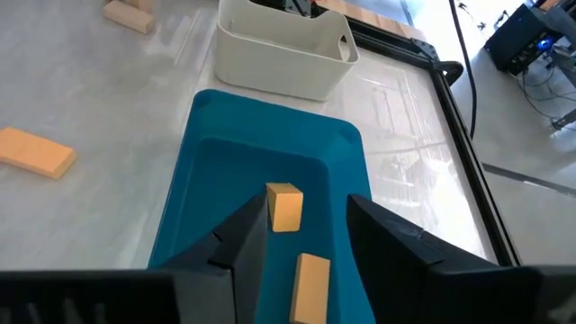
In this image, the depth of point 472,201 is roughly 43 cm.
From point 261,309 to point 472,201 it is 35 cm.
In this image, the depth of point 91,256 is roughly 24 cm.
